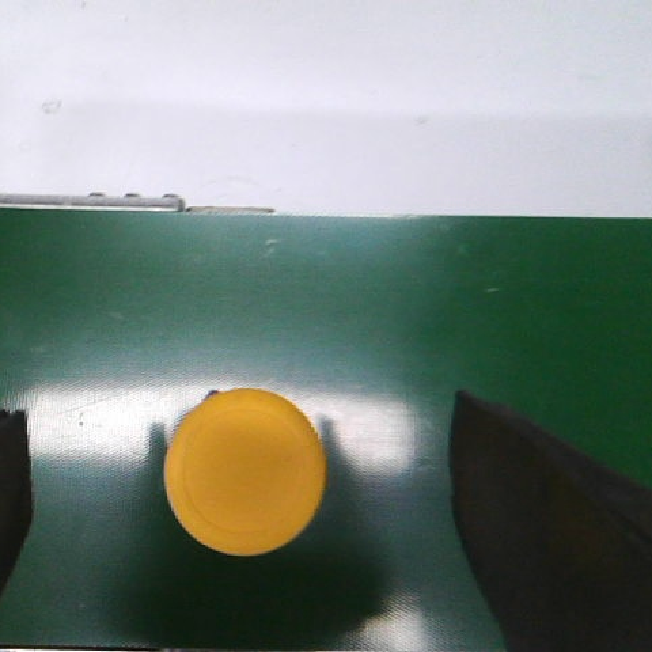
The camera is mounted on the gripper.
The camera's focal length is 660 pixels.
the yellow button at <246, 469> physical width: 37 mm
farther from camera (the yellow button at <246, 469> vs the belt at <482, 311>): the belt
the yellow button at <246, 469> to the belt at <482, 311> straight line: 127 mm
